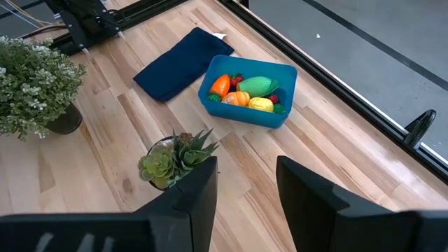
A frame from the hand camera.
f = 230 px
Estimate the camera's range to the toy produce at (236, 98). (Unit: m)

Its depth is about 0.464 metres.

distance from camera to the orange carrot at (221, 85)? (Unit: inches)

Approximately 19.9 inches.

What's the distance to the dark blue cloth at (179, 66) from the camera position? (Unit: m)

That's 0.573 metres.

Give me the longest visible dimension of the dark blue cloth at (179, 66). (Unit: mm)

It comes to about 231 millimetres.

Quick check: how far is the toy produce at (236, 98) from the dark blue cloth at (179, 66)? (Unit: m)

Around 0.202 metres, point to point.

